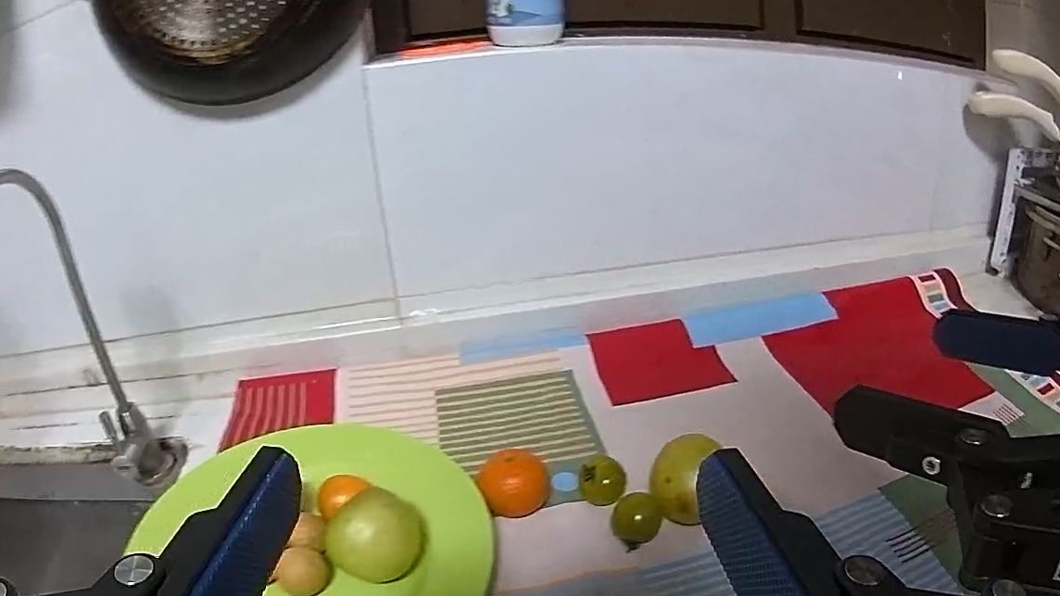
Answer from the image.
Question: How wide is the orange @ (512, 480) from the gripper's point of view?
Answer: 0.040 meters

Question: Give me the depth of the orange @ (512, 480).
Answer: 0.308 meters

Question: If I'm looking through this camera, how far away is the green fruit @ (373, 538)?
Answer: 0.258 meters

